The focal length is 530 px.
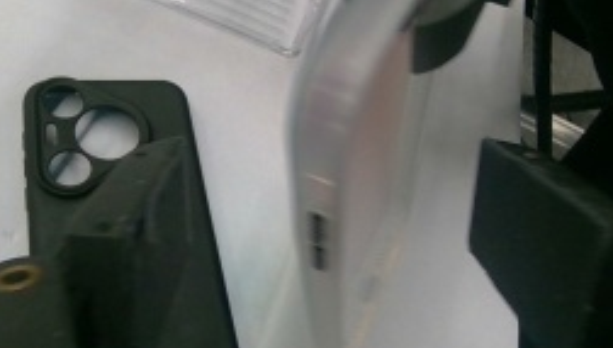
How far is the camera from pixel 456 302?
0.28 meters

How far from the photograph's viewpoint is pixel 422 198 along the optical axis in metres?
0.30

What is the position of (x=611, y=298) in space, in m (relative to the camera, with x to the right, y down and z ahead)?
(0.039, 0.016, 0.070)

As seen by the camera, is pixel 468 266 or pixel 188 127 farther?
pixel 468 266

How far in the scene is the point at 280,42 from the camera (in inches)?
12.67

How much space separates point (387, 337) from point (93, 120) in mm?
176

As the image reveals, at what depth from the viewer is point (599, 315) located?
71mm

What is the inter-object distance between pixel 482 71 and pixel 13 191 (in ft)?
1.01

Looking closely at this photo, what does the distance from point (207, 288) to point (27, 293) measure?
160 mm

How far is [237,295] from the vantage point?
238 millimetres

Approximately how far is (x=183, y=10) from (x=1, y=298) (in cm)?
26.9

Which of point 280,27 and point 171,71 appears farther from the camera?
point 280,27

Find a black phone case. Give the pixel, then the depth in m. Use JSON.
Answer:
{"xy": [71, 139], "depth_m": 0.232}

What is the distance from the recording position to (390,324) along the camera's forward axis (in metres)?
0.26

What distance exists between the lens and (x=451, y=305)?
278mm

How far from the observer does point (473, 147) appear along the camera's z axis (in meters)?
0.34

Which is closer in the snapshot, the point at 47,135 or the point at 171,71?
the point at 47,135

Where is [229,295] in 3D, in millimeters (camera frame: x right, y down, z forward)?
(-35, 55, 237)
